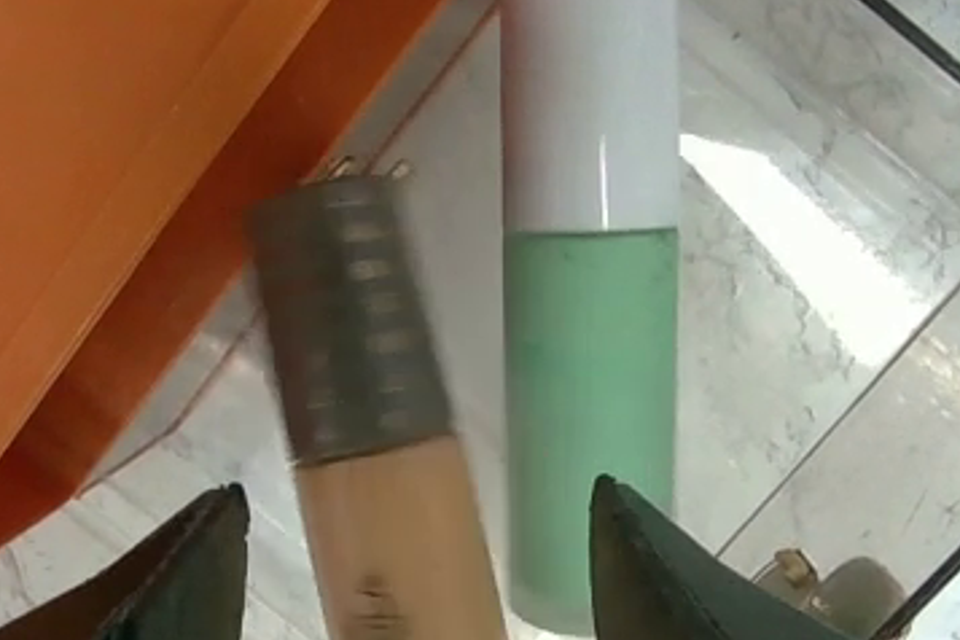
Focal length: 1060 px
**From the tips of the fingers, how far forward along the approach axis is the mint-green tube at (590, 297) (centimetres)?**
4.1

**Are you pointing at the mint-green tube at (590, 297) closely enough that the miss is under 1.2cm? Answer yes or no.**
no

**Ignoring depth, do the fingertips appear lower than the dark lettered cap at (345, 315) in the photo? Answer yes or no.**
yes

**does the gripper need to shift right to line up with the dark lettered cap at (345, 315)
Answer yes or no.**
no

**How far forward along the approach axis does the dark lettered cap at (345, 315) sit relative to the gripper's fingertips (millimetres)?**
41

